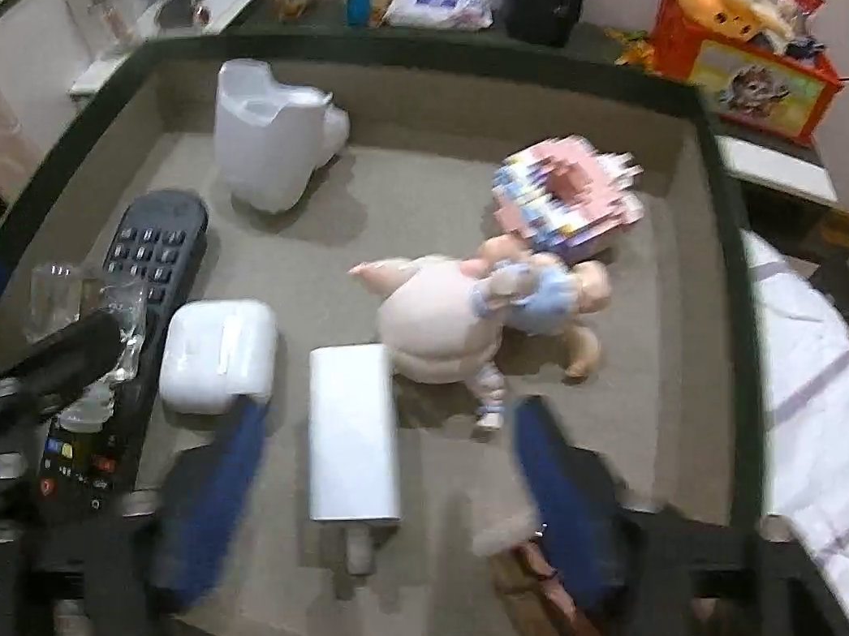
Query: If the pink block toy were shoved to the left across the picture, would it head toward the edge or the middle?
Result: The middle
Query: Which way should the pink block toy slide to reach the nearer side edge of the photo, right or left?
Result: Right
